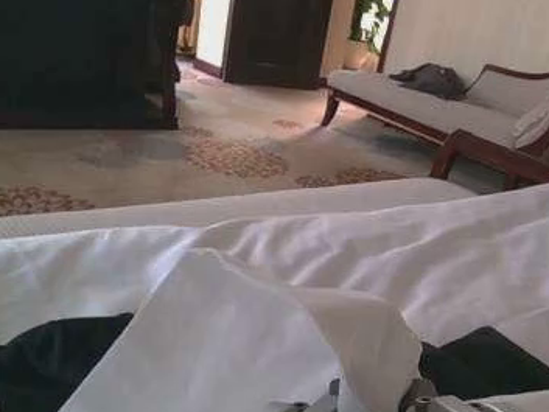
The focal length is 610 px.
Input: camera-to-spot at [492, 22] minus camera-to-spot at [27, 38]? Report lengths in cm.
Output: About 73 cm
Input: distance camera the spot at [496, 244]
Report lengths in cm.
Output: About 90 cm
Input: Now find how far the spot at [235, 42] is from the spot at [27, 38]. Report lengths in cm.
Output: About 201 cm
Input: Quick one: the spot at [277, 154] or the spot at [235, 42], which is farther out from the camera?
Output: The spot at [235, 42]
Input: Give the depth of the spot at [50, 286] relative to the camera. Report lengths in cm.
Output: About 58 cm
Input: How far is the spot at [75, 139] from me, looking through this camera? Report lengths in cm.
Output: About 304 cm
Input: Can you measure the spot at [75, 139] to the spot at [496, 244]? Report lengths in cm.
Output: About 251 cm
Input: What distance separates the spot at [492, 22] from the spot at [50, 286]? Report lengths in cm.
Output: About 382 cm
